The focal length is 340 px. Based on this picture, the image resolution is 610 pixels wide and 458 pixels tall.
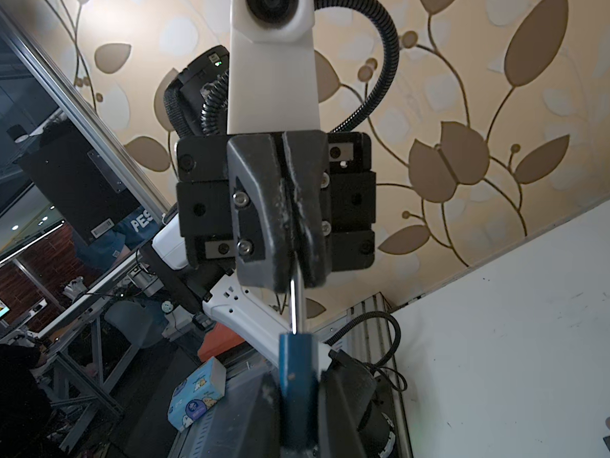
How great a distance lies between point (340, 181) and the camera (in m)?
0.180

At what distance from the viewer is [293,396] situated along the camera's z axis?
0.281 ft

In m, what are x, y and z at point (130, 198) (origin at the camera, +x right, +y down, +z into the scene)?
(-0.452, -0.076, 0.878)

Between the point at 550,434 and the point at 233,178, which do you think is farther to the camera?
the point at 550,434

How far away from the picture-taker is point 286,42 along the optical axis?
146 mm

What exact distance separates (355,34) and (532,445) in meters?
0.609

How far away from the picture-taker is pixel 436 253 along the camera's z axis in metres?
0.756

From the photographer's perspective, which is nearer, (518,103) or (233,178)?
(233,178)

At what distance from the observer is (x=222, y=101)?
202mm

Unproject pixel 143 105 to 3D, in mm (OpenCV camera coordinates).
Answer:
(-332, -239, 680)

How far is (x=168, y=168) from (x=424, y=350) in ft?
1.980

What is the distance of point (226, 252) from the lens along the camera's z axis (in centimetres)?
19.0

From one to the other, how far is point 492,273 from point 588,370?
226 millimetres

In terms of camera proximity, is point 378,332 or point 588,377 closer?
point 588,377

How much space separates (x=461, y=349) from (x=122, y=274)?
774mm

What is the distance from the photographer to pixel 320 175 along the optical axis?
0.132m

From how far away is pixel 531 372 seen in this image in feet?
1.576

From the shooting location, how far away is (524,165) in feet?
2.177

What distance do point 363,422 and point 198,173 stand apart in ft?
1.468

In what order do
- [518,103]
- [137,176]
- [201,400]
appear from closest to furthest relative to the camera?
[518,103], [137,176], [201,400]

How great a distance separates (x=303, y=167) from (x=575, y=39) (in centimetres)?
69.5

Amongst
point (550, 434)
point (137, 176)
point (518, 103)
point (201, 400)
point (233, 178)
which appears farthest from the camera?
point (201, 400)

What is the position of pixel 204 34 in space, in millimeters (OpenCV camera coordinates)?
(-188, -344, 613)
